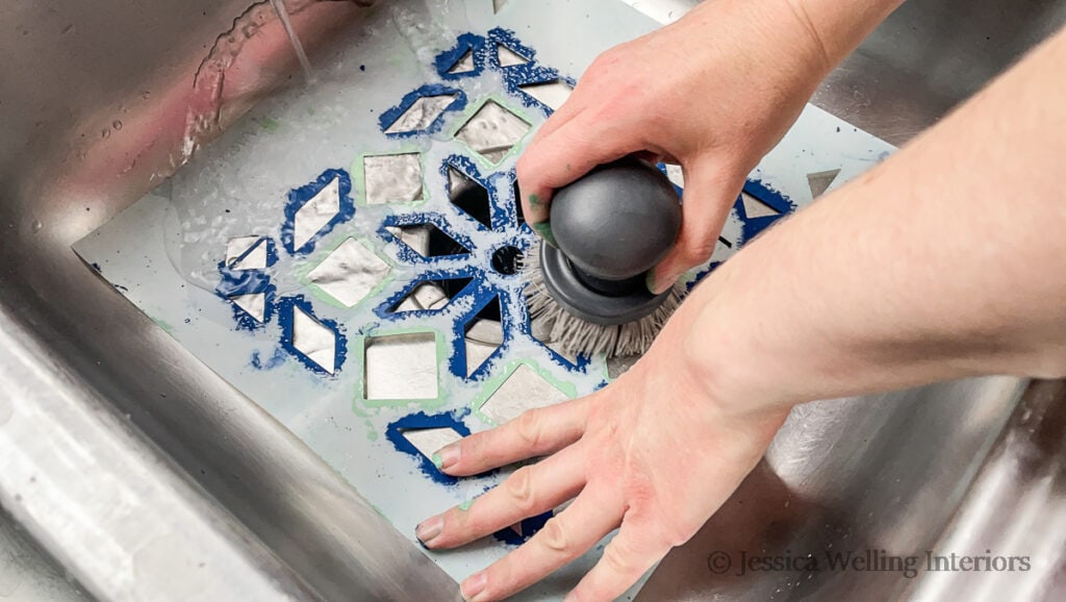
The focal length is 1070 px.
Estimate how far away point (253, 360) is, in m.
0.50
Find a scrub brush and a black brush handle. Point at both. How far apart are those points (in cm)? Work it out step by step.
Scrub brush: at (606, 261), depth ≈ 40.6 cm
Black brush handle: at (616, 223), depth ≈ 39.5 cm
Gap across the image ≈ 1.4 cm
Depth gap = 40.6 − 39.5 = 1.1 cm
Total distance = √(gap across the image² + depth gap²) = √(1.4² + 1.1²) = 1.8 cm
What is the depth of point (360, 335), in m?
0.51
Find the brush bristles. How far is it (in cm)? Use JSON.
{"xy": [588, 331], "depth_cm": 50.0}
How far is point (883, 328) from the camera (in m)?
0.28
